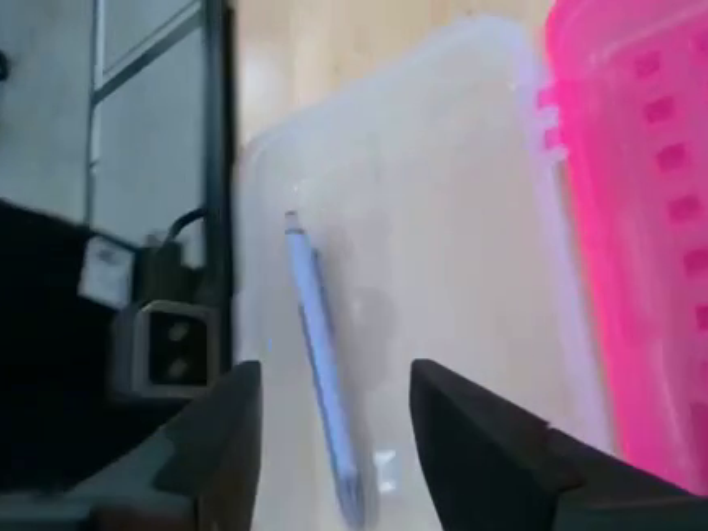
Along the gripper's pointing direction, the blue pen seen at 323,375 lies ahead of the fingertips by 111 mm.
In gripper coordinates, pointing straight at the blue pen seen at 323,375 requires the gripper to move down.
